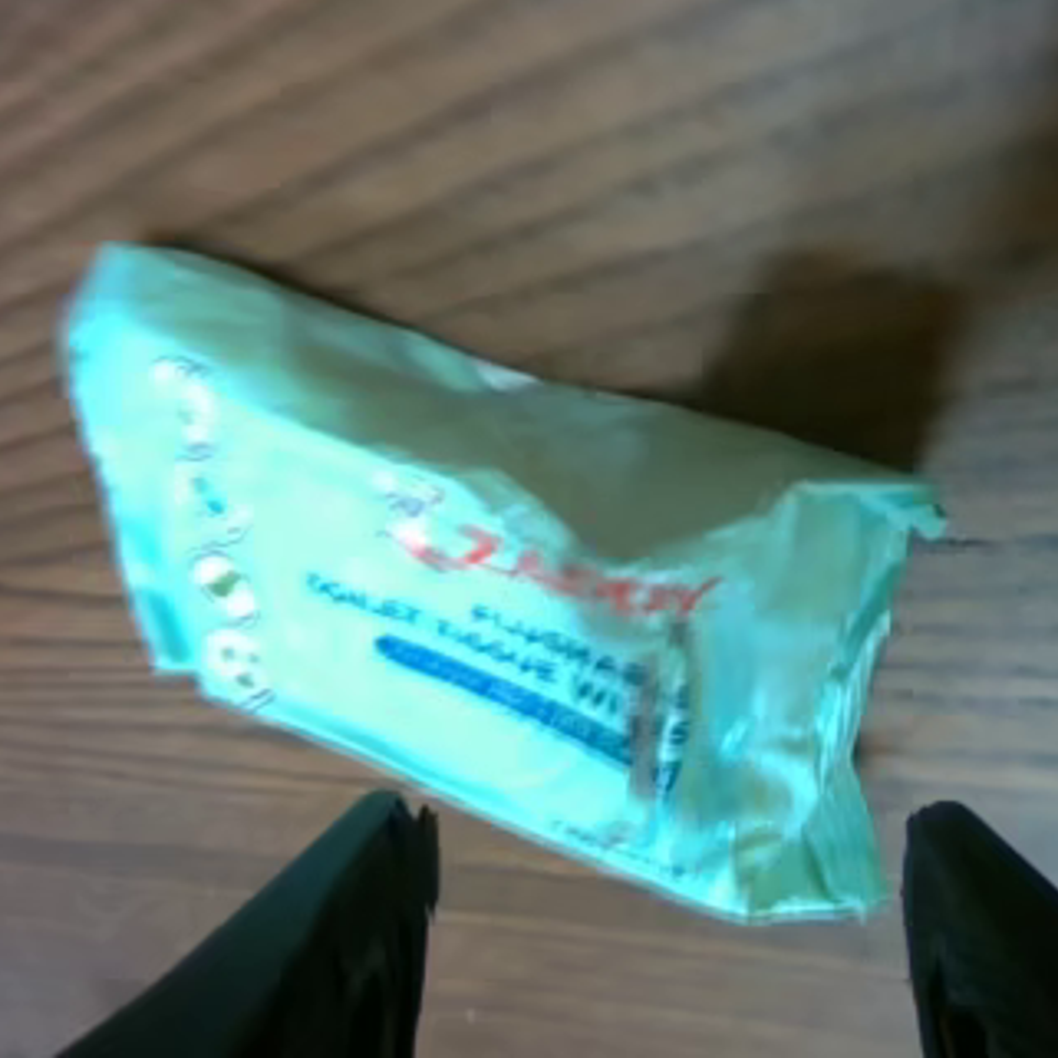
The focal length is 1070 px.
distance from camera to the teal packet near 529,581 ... 12 cm
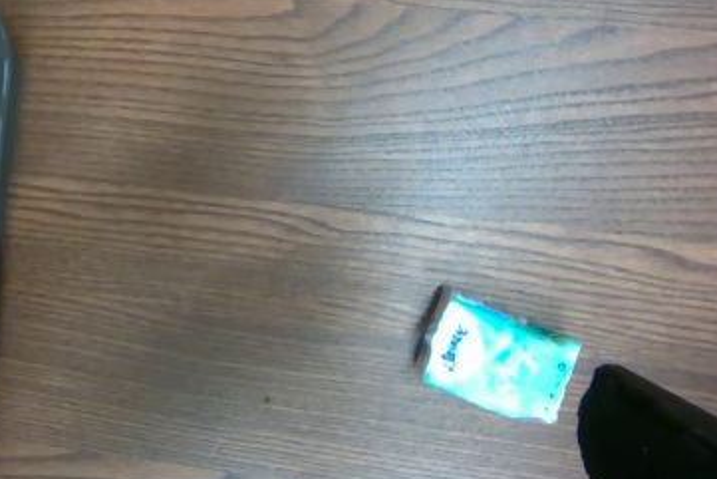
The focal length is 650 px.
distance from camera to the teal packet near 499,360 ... 34 cm
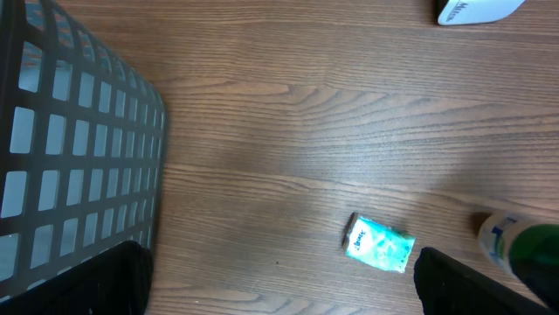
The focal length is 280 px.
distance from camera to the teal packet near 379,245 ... 34 cm
